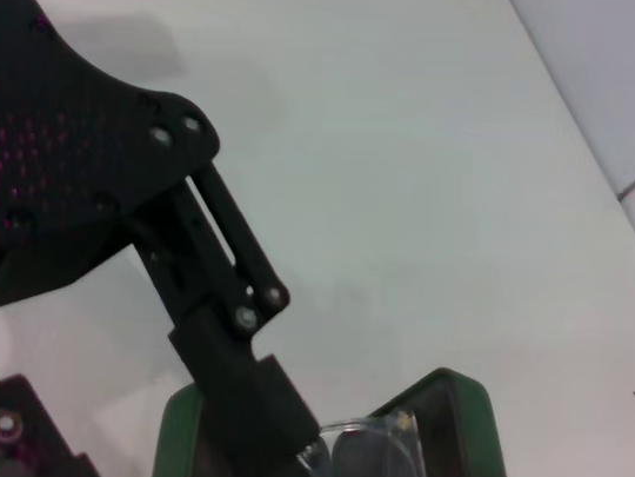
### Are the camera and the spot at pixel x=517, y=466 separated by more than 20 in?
no

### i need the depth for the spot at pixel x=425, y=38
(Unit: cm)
around 47.0 cm

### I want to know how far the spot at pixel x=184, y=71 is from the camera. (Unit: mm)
around 363 mm

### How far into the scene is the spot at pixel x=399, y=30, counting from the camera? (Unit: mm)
around 461 mm

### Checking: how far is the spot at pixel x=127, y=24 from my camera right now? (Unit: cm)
around 36.3 cm

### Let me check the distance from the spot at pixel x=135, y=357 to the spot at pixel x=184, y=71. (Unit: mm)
around 155 mm

